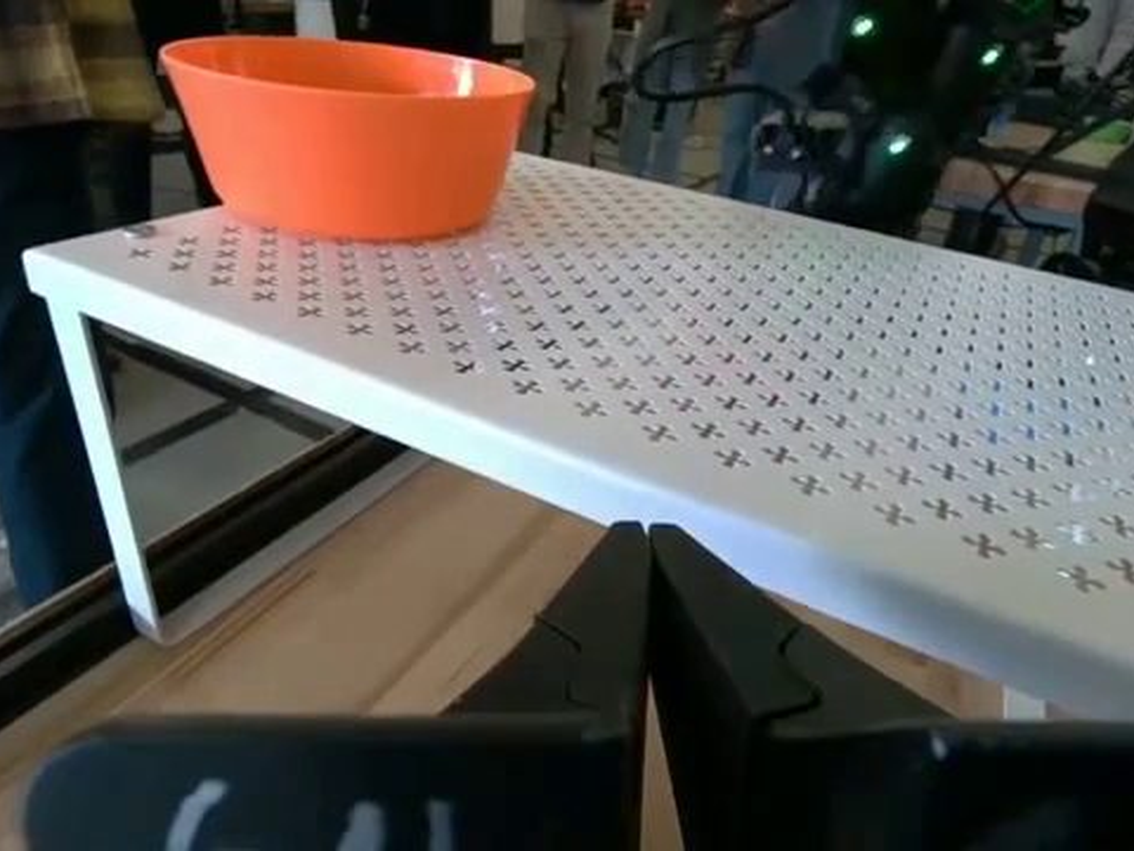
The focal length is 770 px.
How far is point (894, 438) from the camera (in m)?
0.17
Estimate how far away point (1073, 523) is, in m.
0.15
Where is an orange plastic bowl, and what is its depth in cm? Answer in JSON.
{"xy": [348, 135], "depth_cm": 22.7}
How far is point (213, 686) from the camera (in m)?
0.29
